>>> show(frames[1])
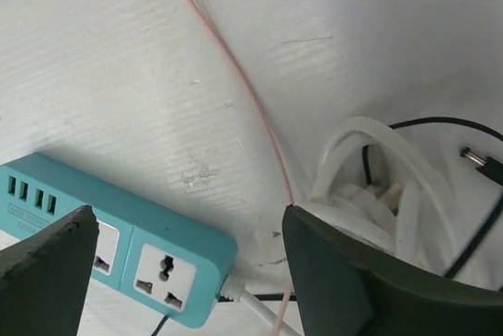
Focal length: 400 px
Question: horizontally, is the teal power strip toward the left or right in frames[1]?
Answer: left

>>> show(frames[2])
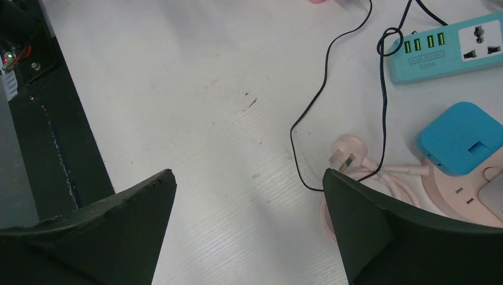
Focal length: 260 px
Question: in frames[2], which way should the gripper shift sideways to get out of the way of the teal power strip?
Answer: left

